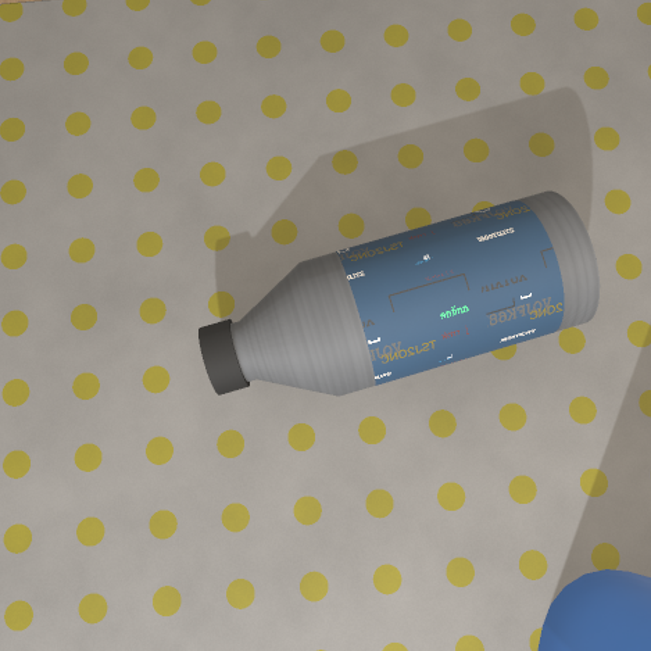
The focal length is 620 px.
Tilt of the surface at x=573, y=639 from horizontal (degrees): 90
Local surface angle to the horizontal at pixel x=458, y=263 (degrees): 11
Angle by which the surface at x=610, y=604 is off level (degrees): 90
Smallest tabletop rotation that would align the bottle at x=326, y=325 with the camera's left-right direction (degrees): 16
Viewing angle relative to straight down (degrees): 8
